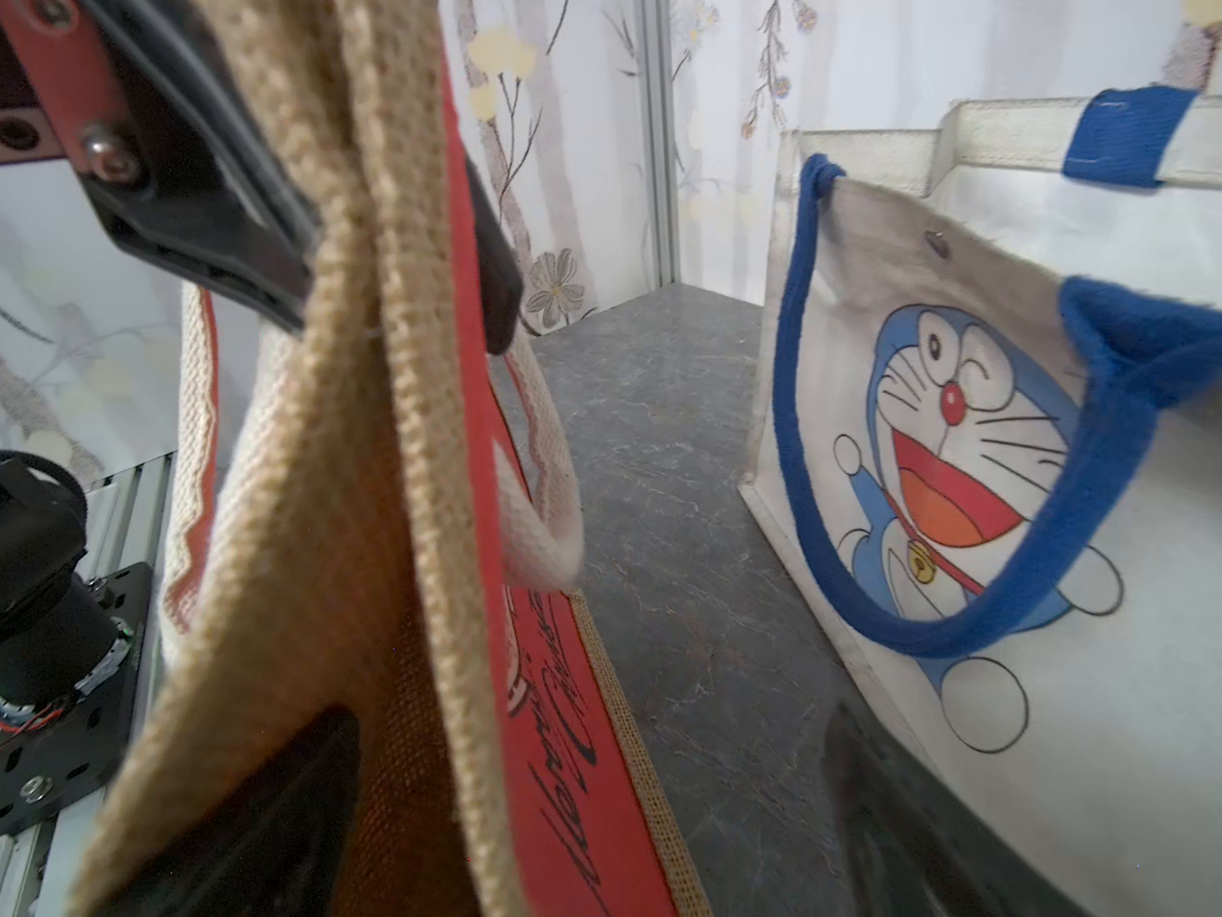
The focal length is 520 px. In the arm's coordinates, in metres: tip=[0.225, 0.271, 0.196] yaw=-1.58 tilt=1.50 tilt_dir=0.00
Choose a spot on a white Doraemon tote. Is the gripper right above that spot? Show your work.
White Doraemon tote: at (1028, 477)
Where the gripper would land: below the image
Offset right in the image ≈ 0.153 m
Offset up in the image ≈ 0.097 m
Image right, in the arm's axes = (cos(yaw), sin(yaw)) = (cos(-1.58), sin(-1.58)) = (-0.009, -1.000)
Image up, in the arm's axes = (-sin(yaw), cos(yaw)) = (1.000, -0.009)
Move = offset right × image right + offset up × image up = 0.153 × (-0.009, -1.000) + 0.097 × (1.000, -0.009) = (0.096, -0.154) m
Target = tip + move = (0.225, 0.271) + (0.096, -0.154) = (0.321, 0.117) m
Length of the move = √(0.096² + (-0.154)²) = 0.181 m
Lined up (within 0.02 m)? 0.181 ≥ 0.02, so no
